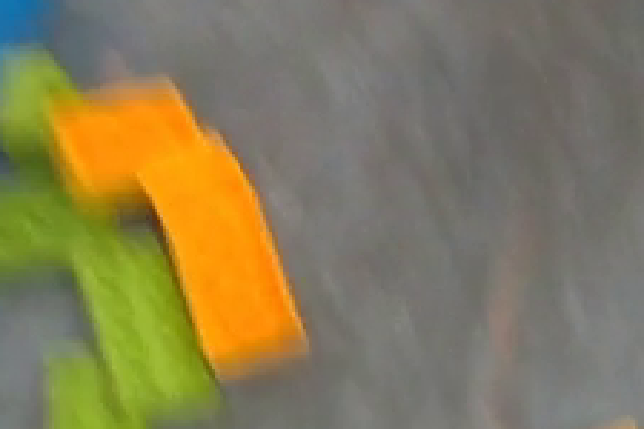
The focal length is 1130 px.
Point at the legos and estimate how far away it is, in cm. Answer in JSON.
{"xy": [141, 330], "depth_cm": 37.0}
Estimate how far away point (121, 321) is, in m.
0.370
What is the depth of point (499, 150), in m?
0.410
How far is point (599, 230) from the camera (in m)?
0.390
